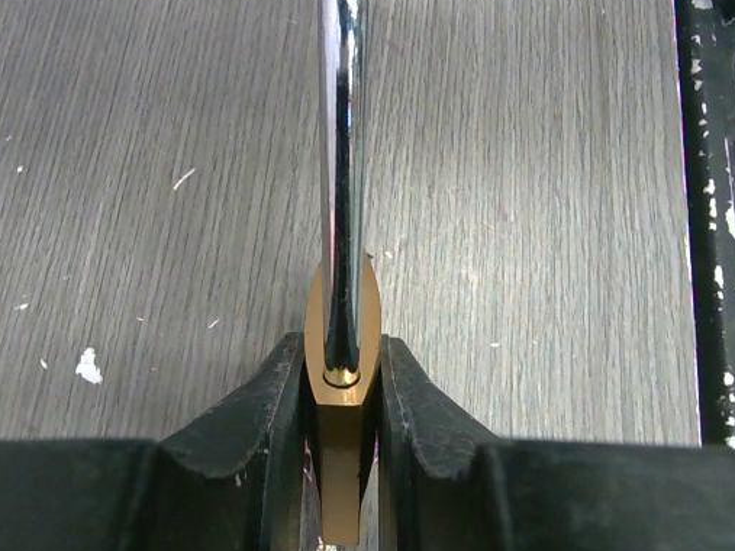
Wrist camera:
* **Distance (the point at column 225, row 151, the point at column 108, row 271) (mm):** 54
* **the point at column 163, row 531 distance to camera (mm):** 35
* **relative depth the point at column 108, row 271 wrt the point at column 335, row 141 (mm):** 85
